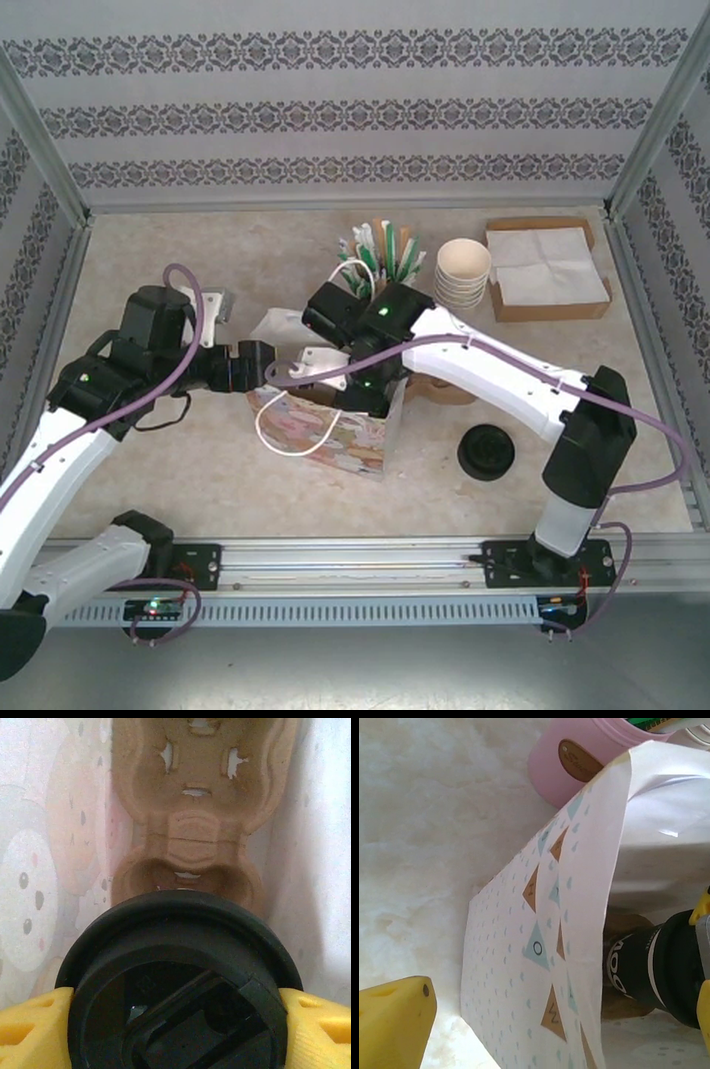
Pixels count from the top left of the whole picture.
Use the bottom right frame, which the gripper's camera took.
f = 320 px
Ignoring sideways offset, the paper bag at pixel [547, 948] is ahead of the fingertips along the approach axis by 0.03 meters.
